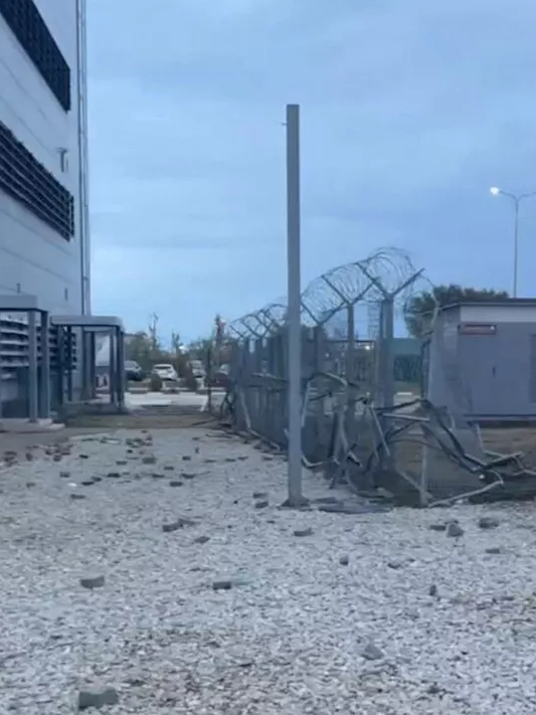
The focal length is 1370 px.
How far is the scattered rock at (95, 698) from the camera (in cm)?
599.2
